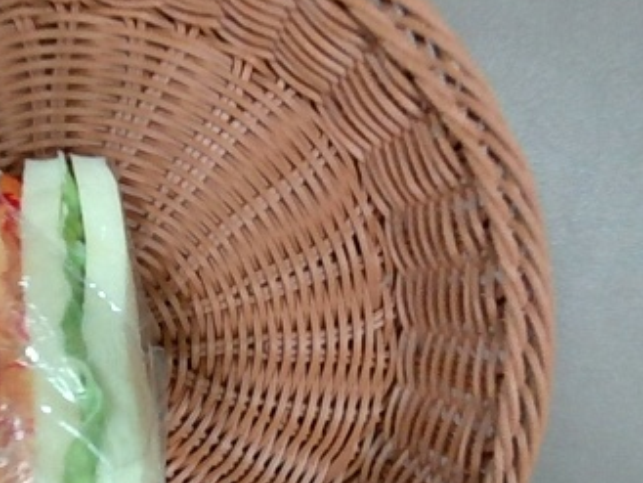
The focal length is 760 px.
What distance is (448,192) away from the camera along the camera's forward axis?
229 millimetres

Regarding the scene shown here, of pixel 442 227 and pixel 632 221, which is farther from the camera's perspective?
pixel 632 221

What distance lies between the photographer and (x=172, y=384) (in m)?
0.258

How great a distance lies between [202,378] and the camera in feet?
0.847

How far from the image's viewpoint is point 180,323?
0.255 meters

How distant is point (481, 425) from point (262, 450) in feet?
0.251

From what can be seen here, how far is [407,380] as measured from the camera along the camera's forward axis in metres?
0.262

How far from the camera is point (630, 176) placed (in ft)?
0.900

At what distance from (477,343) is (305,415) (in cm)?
6.6

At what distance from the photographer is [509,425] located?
0.228 meters

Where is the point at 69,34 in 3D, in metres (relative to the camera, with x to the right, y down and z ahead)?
(-0.079, -0.065, 0.232)

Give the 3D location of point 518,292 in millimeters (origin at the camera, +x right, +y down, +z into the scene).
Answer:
(54, 14, 220)

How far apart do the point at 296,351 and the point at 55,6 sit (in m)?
0.137

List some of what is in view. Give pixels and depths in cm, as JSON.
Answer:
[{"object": "sandwich", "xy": [45, 452], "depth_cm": 16.8}, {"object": "basket", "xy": [380, 278], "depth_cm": 26.1}]

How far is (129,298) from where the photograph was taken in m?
0.206

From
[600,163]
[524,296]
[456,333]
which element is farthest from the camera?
[600,163]

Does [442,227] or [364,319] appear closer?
[442,227]

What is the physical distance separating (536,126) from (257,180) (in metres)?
0.097
